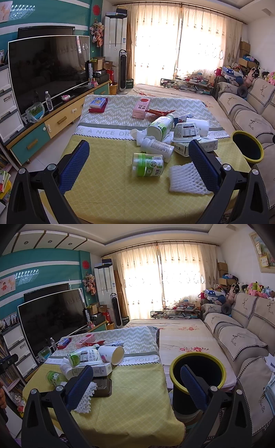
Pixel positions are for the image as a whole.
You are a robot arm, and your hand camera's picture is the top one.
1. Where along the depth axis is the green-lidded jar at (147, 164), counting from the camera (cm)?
24.5 centimeters
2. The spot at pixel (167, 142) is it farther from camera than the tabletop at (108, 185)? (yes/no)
yes
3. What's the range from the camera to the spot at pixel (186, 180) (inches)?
8.9 inches
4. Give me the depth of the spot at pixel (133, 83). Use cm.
301.6 centimeters
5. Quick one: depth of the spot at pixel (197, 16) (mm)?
1910 millimeters
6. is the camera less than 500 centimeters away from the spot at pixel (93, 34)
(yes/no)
yes
